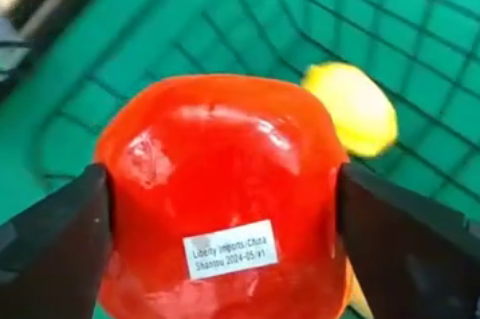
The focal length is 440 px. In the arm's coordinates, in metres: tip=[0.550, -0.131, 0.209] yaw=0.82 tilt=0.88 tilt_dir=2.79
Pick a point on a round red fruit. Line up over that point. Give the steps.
Round red fruit: at (215, 208)
Spot straight below the gripper: (228, 184)
Error right in the picture ≈ 0.001 m
Error up in the picture ≈ -0.009 m
Picture right, in the arm's axes = (cos(yaw), sin(yaw)) = (cos(0.82), sin(0.82)) = (0.682, 0.731)
Picture up, in the arm's axes = (-sin(yaw), cos(yaw)) = (-0.731, 0.682)
Move = error right × picture right + error up × picture up = 0.001 × (0.682, 0.731) + (-0.009) × (-0.731, 0.682) = (0.007, -0.005) m
Target = tip + move = (0.550, -0.131) + (0.007, -0.005) = (0.557, -0.136) m
Distance to move = √(0.007² + (-0.005)²) = 0.009 m
Lined up to begin with (within 0.02 m)? 0.009 < 0.02, so yes
